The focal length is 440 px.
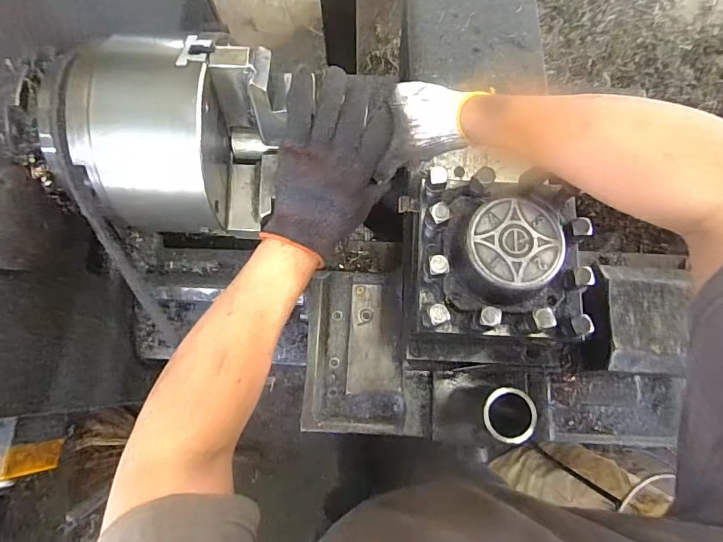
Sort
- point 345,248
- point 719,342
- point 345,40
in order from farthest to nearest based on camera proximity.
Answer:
point 345,40 → point 345,248 → point 719,342

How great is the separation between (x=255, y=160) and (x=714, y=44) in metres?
1.932

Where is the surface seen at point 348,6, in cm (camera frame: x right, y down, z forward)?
(-2.7, -56.2, 93.4)

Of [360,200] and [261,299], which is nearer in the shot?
[261,299]

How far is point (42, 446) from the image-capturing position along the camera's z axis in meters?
0.511

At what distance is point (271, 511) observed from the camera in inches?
51.94

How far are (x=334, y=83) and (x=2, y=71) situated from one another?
302 mm

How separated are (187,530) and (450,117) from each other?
381mm

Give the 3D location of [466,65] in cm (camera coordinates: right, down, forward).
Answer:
(14.3, -27.9, 59.2)

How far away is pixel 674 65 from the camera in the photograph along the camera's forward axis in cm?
139.1

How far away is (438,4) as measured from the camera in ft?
1.985

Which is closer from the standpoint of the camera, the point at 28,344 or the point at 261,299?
the point at 261,299

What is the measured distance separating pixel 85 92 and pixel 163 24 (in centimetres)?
39.8

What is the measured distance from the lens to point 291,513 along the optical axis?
131.5 centimetres

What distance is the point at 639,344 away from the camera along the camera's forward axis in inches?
18.29

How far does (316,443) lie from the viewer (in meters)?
1.361

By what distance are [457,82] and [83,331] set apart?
22.36 inches

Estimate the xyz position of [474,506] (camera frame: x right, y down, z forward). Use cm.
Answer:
(9.2, 19.0, 36.0)

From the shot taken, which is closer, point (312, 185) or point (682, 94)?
point (312, 185)

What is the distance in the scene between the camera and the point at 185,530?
0.278 metres

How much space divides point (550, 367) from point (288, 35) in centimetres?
163.9

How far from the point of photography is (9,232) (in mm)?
408

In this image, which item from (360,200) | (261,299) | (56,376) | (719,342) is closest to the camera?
(719,342)
